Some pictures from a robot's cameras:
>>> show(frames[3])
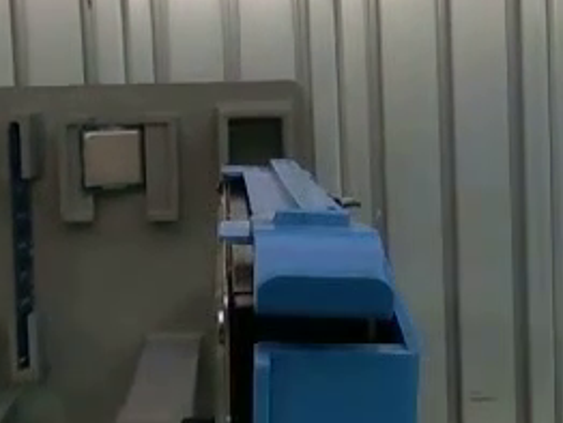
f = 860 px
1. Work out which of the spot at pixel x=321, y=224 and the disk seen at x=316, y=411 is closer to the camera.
The disk seen at x=316, y=411
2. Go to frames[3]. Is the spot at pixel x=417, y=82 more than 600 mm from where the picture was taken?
No
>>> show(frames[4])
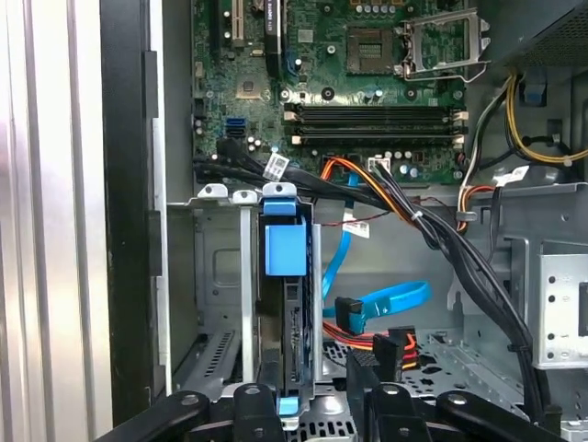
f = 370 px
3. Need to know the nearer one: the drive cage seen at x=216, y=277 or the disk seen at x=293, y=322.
The disk
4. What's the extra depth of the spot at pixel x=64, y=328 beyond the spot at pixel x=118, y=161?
Roughly 179 mm
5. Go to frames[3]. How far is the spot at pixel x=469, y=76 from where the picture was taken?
Roughly 486 mm
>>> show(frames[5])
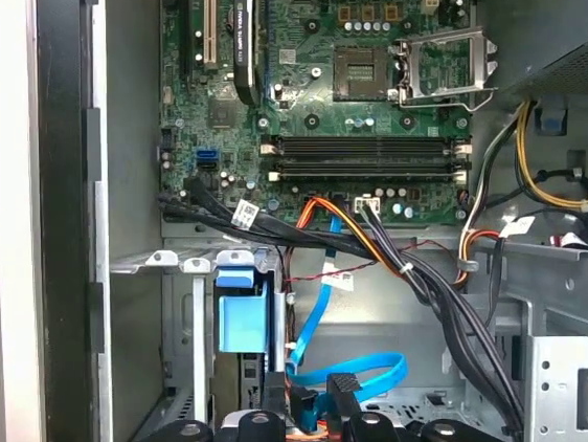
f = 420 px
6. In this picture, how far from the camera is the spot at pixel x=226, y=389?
Roughly 196 mm
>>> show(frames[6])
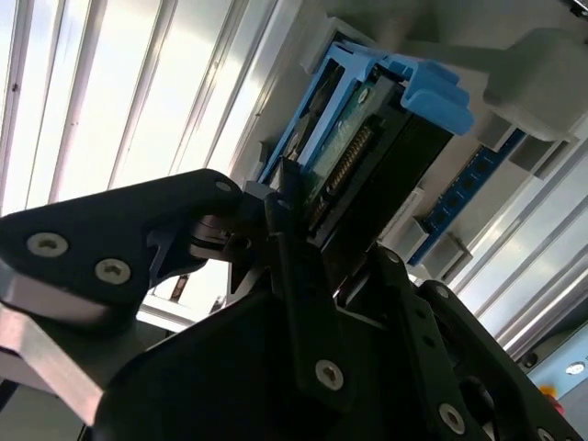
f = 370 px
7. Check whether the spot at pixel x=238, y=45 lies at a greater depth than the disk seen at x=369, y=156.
Yes
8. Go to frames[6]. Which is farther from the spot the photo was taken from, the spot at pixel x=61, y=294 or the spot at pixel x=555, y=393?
The spot at pixel x=555, y=393
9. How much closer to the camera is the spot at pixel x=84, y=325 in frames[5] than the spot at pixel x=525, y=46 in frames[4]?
89 mm
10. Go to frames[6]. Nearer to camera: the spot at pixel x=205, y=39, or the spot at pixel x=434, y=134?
The spot at pixel x=434, y=134
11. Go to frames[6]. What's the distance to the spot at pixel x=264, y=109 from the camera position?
Roughly 262 mm
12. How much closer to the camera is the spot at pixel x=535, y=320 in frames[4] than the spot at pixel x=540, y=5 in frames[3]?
289 mm
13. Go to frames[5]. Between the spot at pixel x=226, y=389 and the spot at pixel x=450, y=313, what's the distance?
Roughly 140 mm
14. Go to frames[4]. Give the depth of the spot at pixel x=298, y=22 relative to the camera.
Roughly 324 mm
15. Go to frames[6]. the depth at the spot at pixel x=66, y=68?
Roughly 249 mm
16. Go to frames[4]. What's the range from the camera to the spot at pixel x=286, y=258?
Roughly 189 mm
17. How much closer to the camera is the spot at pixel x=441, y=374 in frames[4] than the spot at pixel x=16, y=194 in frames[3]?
180 mm
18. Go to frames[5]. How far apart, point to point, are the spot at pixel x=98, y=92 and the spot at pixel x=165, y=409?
Roughly 245 mm
